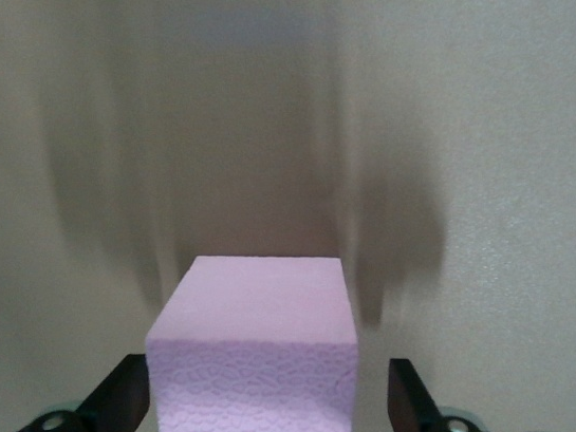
Question: Can you tell how far the point at (280,130) is from the camera?
Answer: About 15.7 cm

Question: how far away is the pink block seen at (253,368) from the camera in this shot
Answer: About 10.9 cm

Question: From where this photo was taken, how far away is the point at (249,243)?
Answer: About 17.2 cm

